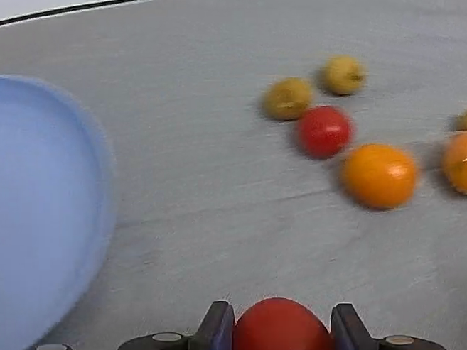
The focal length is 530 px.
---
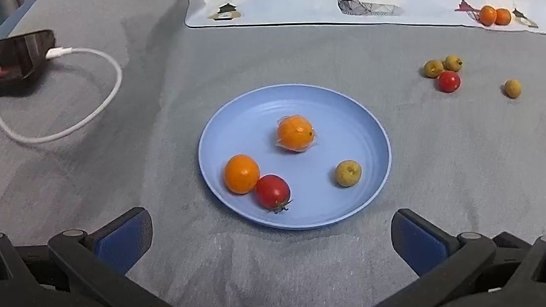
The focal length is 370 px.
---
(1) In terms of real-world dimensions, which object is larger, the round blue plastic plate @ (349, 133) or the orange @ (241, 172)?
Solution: round blue plastic plate
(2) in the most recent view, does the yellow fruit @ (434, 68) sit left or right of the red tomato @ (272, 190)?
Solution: right
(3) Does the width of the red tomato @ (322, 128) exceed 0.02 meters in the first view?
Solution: yes
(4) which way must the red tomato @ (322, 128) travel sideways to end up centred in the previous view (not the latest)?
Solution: left
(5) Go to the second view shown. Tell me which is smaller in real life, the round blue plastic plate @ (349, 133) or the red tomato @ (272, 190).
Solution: red tomato
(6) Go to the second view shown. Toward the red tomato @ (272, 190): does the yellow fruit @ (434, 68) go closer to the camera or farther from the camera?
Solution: closer
